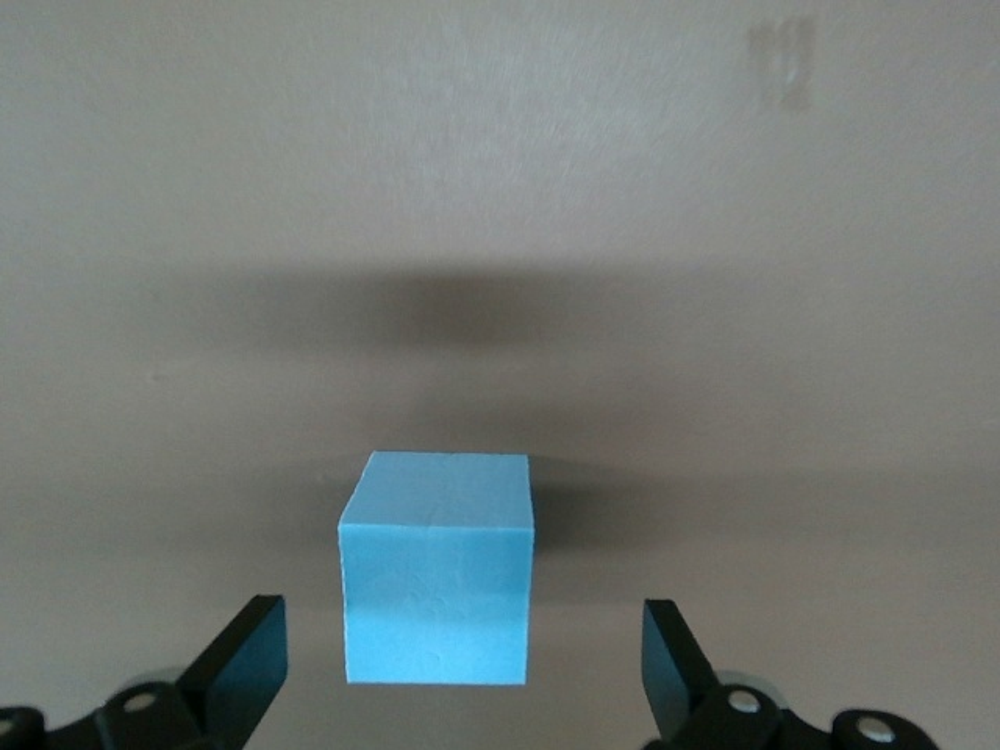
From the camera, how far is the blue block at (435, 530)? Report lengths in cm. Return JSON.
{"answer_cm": 19.0}
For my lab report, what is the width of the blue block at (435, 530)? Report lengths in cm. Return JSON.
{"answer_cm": 6.0}
